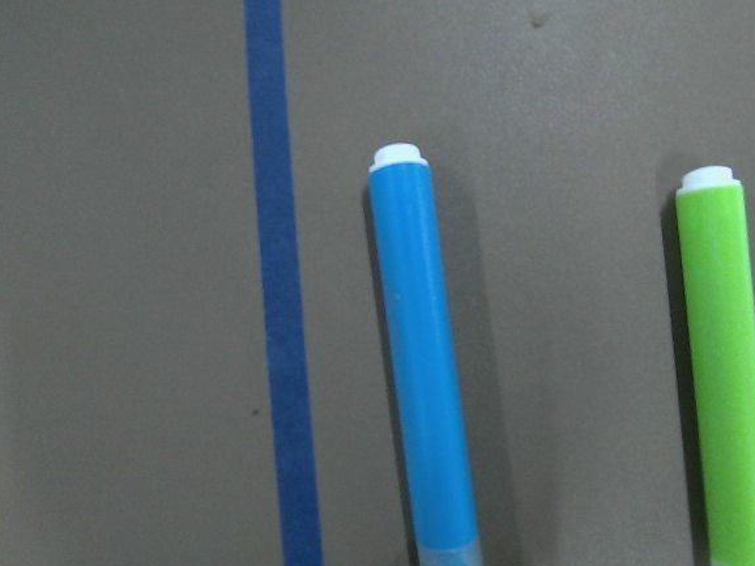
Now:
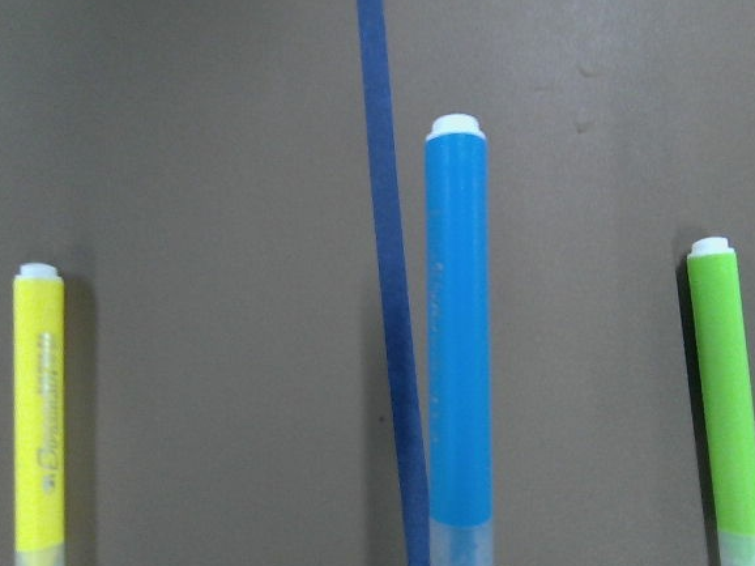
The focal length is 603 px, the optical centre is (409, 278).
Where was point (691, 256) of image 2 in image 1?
[682, 192]
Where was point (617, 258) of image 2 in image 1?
[582, 195]
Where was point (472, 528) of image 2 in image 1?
moved
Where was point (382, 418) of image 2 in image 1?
[260, 410]
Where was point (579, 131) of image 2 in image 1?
[534, 25]
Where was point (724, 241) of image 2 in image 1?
[727, 171]
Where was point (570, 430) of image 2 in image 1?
[516, 427]
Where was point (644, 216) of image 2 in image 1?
[619, 139]
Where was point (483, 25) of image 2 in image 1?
out of view
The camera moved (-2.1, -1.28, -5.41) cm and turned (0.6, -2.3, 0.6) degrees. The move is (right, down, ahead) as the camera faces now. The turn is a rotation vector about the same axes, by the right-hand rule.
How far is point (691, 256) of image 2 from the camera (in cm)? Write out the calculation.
Match in image 1: (682, 192)
Lens distortion: small
With the camera's turn undone = (682, 192) rotated by (-0.6, 2.3, -0.6) degrees = (710, 194)
Disparity in y = 194 - 256 = -62 px
Pixels from centre = 194 - 278 = -84 px
Depth = (focal length * move down - pixels from centre * move ahead) / disparity = (603 * (-1.28) - (-84) * (-5.41)) / (-62) = (-771.84 - 454.44) / (-62) = -1226.28 / (-62) = 19.8 cm
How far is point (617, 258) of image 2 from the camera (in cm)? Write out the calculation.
Match in image 1: (582, 195)
Lens distortion: small
With the camera's turn undone = (582, 195) rotated by (-0.6, 2.3, -0.6) degrees = (607, 198)
Disparity in y = 198 - 258 = -60 px
Pixels from centre = 198 - 278 = -80 px
Depth = (focal length * move down - pixels from centre * move ahead) / disparity = (603 * (-1.28) - (-80) * (-5.41)) / (-60) = (-771.84 - 432.8) / (-60) = -1204.64 / (-60) = 20.1 cm
